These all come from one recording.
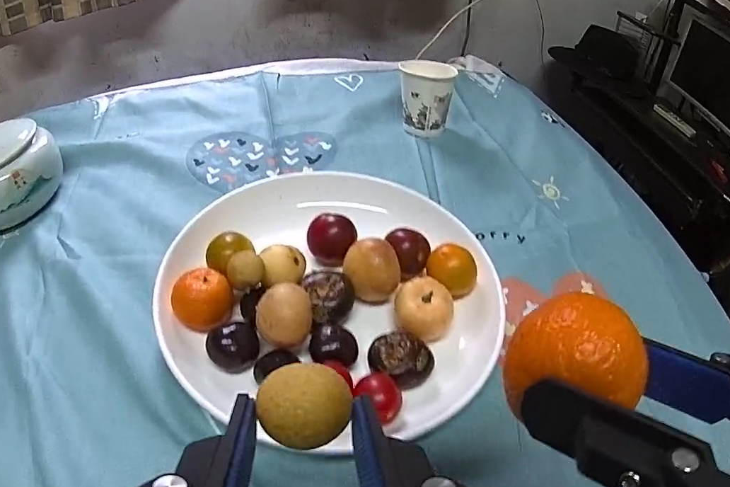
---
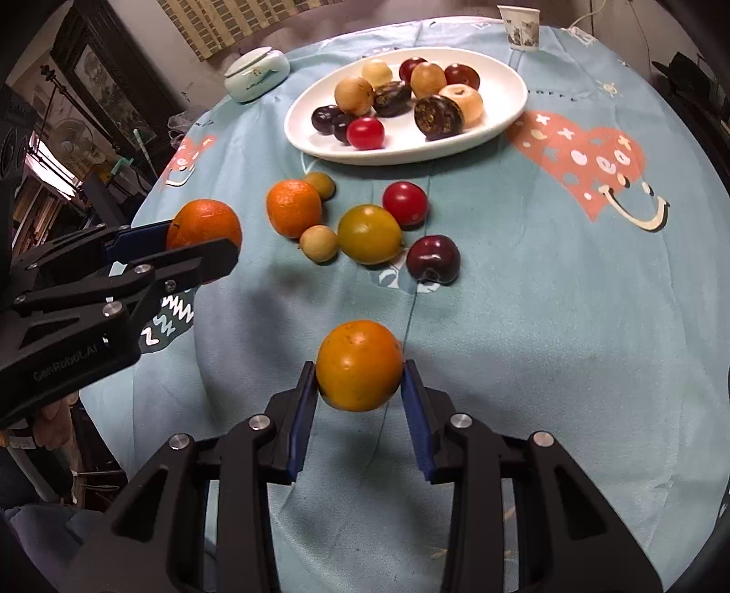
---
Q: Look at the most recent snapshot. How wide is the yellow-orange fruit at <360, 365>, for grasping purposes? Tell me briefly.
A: A gripper closing on the yellow-orange fruit at <360, 365> needs an opening of about 35 mm.
